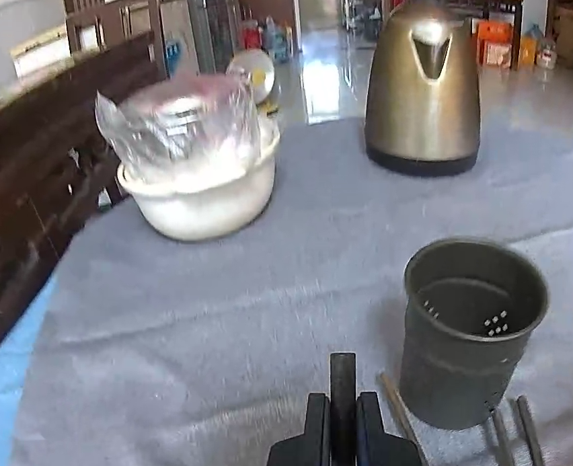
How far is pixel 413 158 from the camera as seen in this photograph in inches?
19.88

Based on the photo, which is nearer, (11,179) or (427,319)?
(427,319)

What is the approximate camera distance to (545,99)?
2.62 m

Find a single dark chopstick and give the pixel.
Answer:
[342,368]

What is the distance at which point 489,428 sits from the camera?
231mm

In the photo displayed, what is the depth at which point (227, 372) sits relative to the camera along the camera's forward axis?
12.00 inches

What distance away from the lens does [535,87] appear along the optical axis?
2862 millimetres

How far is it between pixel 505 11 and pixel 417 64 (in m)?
3.85

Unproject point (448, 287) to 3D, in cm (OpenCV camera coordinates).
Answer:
(10.4, 3.3, 25.0)

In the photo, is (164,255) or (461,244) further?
(164,255)

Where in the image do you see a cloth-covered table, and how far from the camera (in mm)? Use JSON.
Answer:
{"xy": [202, 348], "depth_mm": 328}

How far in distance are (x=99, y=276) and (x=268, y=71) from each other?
2300mm

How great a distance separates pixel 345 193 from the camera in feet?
1.63

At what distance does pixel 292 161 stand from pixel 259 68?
207.1 centimetres

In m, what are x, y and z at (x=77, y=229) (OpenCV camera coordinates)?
(-0.291, -0.014, 0.526)

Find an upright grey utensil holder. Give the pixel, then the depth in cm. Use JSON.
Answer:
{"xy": [461, 368], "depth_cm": 19.9}

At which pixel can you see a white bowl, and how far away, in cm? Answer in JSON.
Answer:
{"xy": [208, 206], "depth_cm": 42.7}

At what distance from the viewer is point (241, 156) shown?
408 mm

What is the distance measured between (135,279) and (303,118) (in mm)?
2237

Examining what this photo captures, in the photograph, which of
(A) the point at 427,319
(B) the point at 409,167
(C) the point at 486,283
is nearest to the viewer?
(A) the point at 427,319

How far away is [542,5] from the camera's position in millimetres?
3483

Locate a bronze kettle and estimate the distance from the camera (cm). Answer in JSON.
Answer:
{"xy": [423, 105], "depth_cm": 47.0}
